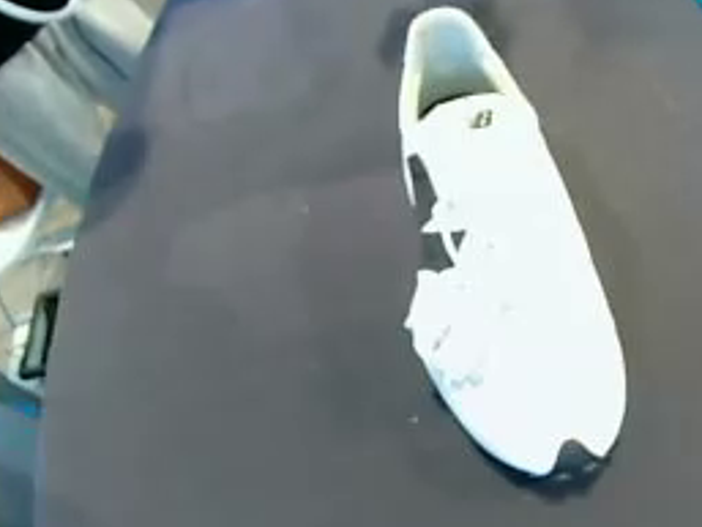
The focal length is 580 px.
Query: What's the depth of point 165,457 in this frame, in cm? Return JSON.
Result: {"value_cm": 36.7}
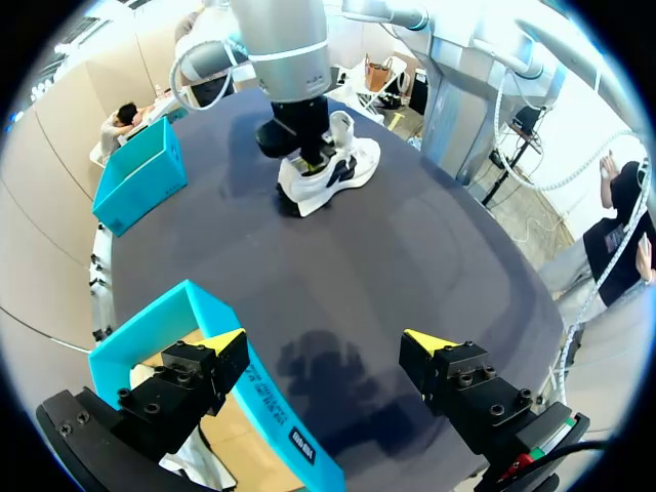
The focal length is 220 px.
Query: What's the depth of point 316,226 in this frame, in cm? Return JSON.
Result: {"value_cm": 44.3}
